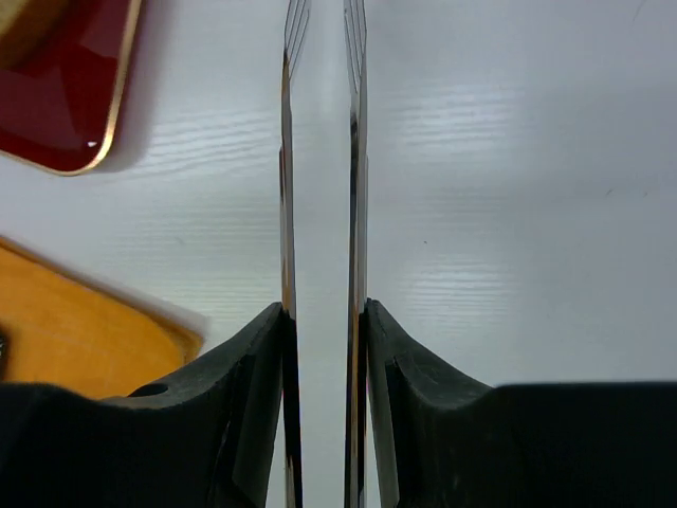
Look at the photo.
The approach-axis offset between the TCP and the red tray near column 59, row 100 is 0.138 m.
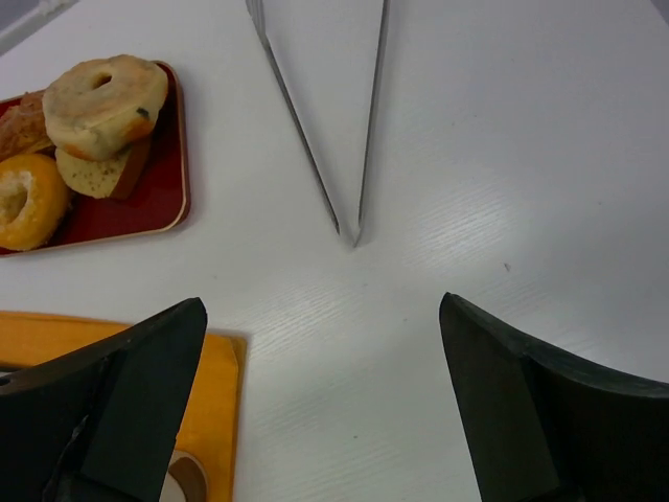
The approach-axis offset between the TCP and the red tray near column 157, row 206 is 0.203 m.
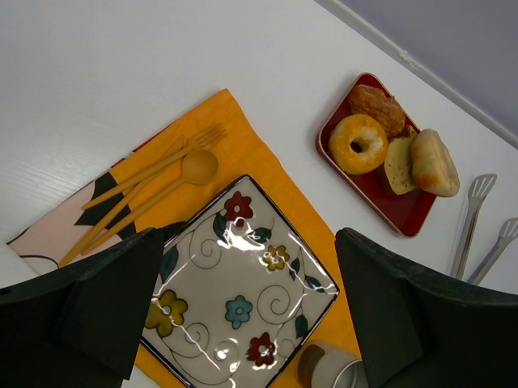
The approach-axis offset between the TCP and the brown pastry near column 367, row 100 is 0.324 m.
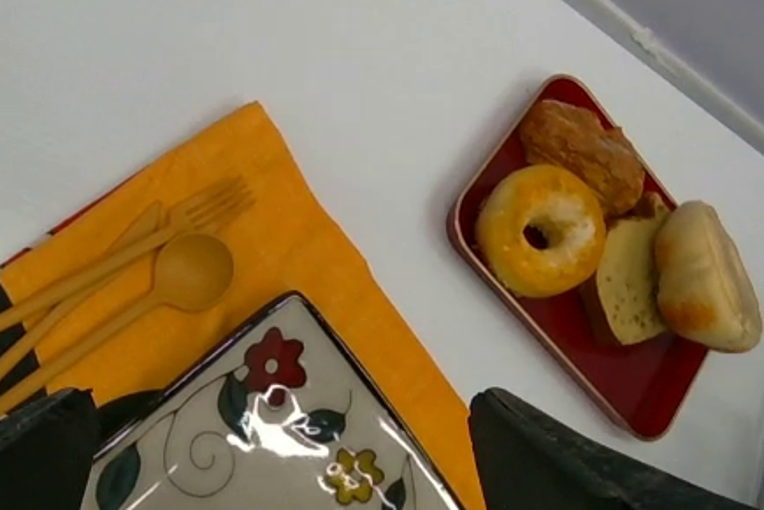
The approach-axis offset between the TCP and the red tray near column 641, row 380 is 0.203 m.
